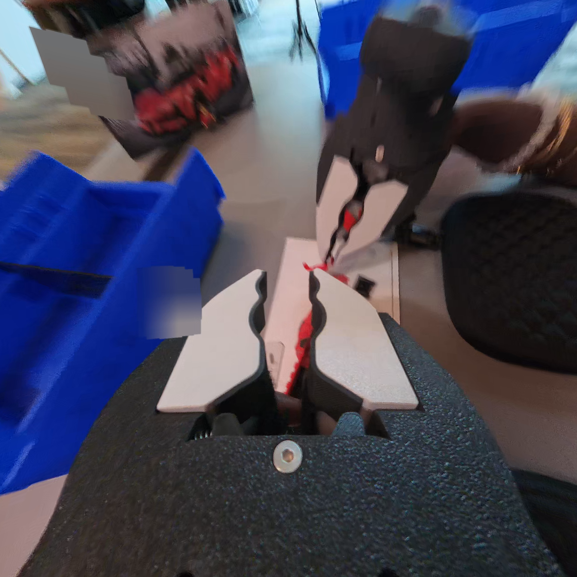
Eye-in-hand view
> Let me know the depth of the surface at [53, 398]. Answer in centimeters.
14.1 centimeters
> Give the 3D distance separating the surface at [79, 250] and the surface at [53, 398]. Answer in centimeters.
25.9 centimeters
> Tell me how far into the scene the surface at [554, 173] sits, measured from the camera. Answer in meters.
0.249 meters
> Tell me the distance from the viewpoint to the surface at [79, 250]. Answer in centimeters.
32.4 centimeters
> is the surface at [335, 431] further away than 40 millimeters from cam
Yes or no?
yes
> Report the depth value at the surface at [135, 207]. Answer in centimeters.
33.7 centimeters
